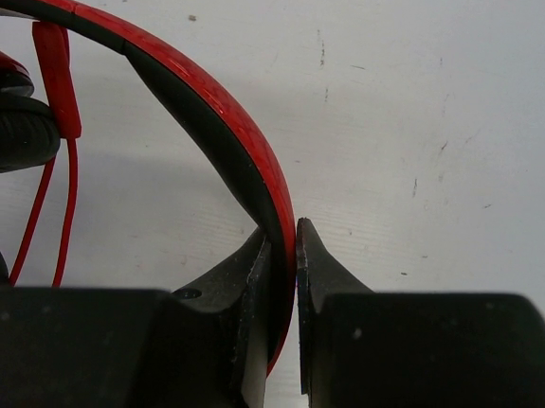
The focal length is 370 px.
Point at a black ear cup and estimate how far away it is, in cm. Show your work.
Location: (30, 140)
Edges: (30, 97), (30, 167)
Span in the image = 167 − 97 = 70 px
Actual span ≈ 2.4 cm
Distance = focal length × actual span / span in the image = 370 × 2.4 / 70 = 12.7 cm
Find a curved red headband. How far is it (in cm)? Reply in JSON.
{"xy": [234, 145], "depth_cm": 10.5}
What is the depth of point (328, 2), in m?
0.323
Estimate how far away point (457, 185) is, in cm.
30.4
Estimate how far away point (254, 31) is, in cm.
30.9
